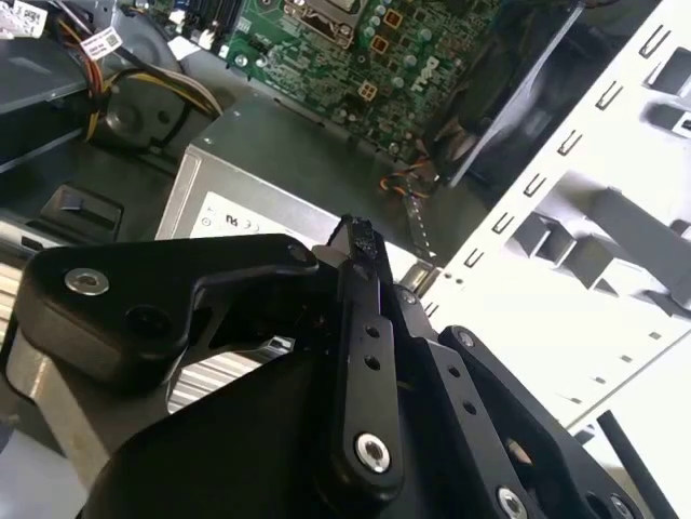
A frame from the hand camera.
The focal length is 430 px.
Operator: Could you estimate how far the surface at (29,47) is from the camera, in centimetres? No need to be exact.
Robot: 28 centimetres.
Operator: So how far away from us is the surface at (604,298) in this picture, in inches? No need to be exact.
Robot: 17 inches.
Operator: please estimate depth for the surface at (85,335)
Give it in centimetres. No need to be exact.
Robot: 6 centimetres.
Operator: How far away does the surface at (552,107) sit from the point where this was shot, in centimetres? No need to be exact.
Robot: 19 centimetres.
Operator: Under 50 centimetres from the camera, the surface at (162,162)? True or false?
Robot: True.
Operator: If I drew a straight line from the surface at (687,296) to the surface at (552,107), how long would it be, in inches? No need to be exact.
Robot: 7 inches.
